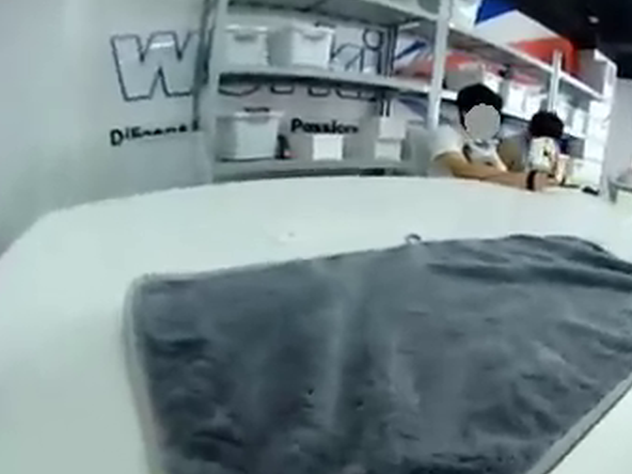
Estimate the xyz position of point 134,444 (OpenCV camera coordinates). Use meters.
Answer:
(-0.107, 0.105, 0.181)

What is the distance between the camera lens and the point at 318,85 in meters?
3.004

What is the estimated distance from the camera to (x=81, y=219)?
767 millimetres

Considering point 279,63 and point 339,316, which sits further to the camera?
point 279,63

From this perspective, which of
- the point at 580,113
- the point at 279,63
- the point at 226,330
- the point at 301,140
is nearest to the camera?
the point at 226,330

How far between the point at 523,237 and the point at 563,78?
389.3 cm

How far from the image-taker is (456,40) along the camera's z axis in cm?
301.2

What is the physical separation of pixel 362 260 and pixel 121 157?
2.491m

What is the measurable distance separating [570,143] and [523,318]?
488.3 cm

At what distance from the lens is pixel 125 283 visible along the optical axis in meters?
0.407

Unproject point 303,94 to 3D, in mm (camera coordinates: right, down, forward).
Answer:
(-137, -1112, 2975)

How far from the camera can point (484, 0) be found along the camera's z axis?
354.9 cm

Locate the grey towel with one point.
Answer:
(382,394)

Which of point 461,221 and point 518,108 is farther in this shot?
point 518,108

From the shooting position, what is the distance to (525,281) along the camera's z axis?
379 millimetres

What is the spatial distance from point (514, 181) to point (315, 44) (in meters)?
1.408

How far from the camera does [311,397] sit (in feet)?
0.667

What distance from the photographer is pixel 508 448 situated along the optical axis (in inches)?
6.34
